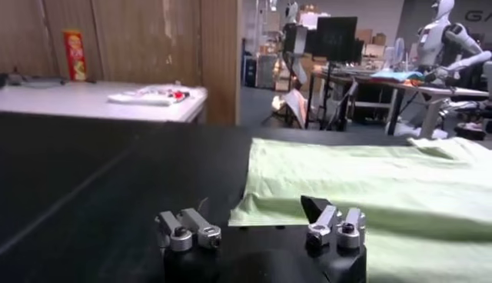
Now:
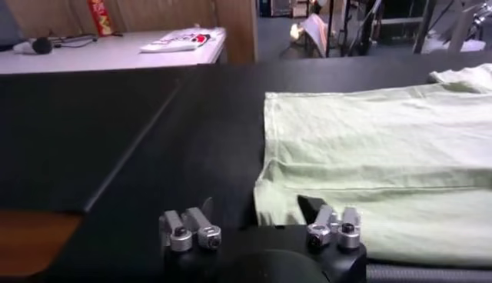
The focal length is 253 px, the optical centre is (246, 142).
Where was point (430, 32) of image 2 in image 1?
[398, 118]
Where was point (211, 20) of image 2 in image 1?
[195, 81]
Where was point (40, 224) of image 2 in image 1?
out of view
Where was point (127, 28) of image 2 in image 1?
[104, 77]
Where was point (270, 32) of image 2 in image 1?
[253, 101]
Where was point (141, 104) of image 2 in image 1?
[76, 162]
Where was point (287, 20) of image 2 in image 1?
[270, 92]
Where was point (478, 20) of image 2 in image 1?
[442, 112]
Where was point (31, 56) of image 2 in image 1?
out of view
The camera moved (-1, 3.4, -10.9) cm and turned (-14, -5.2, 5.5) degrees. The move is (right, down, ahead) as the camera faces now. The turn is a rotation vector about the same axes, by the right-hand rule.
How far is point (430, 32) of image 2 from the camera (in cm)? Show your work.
Match in image 1: (398, 118)
Lens distortion: small
With the camera's turn undone = (398, 118) rotated by (14, 5.2, -5.5) degrees = (436, 31)
Shift in x = 436 - 430 = 6 px, too small to triangulate
Estimated depth ≈ 291.9 cm
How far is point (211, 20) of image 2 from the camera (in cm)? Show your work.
Match in image 1: (195, 81)
Lens distortion: small
With the camera's turn undone = (195, 81) rotated by (14, 5.2, -5.5) degrees = (206, 16)
Shift in x = 206 - 211 = -5 px, too small to triangulate
Estimated depth ≈ 140.4 cm
